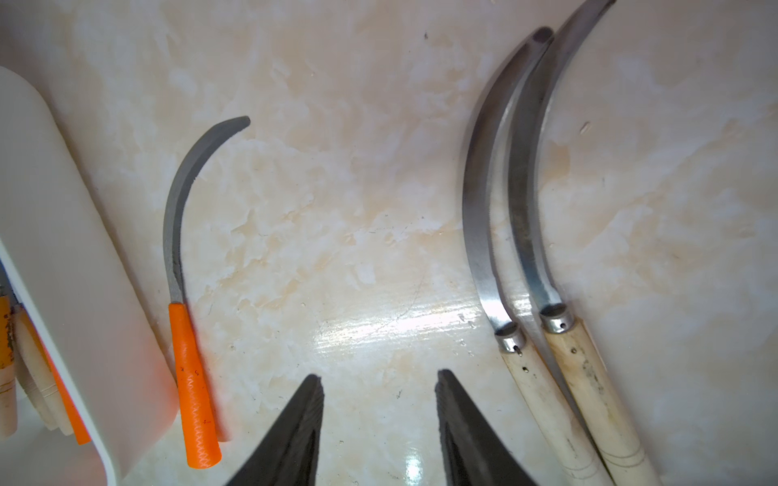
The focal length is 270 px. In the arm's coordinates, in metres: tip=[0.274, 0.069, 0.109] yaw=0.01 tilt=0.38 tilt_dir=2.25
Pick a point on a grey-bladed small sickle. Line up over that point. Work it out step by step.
Grey-bladed small sickle: at (223, 130)
Where the gripper would land: (416, 286)
Gap right in the image: about -0.149 m
Gap up in the image: about 0.103 m
Image right, in the arm's axes = (cos(yaw), sin(yaw)) = (cos(0.01), sin(0.01)) = (1.000, 0.010)
Image up, in the arm's axes = (-sin(yaw), cos(yaw)) = (-0.010, 1.000)
Move = gap right * image right + gap up * image up = -0.149 * (1.000, 0.010) + 0.103 * (-0.010, 1.000) = (-0.150, 0.102) m
New position = tip + move = (0.274, 0.069) + (-0.150, 0.102) = (0.124, 0.171) m
Distance to move = sqrt((-0.150)^2 + 0.102^2) = 0.181 m
Lined up before the move (within 0.02 m)? 0.181 >= 0.02, so no
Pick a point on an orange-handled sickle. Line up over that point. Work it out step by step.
Orange-handled sickle: at (204, 452)
Where the gripper would land: (416, 286)
Gap right in the image: about -0.190 m
Gap up in the image: about -0.162 m
Image right, in the arm's axes = (cos(yaw), sin(yaw)) = (cos(0.01), sin(0.01)) = (1.000, 0.010)
Image up, in the arm's axes = (-sin(yaw), cos(yaw)) = (-0.010, 1.000)
Move = gap right * image right + gap up * image up = -0.190 * (1.000, 0.010) + (-0.162) * (-0.010, 1.000) = (-0.188, -0.164) m
New position = tip + move = (0.274, 0.069) + (-0.188, -0.164) = (0.086, -0.095) m
Distance to move = sqrt((-0.188)^2 + (-0.164)^2) = 0.249 m
Lined up before the move (within 0.02 m)? 0.249 >= 0.02, so no
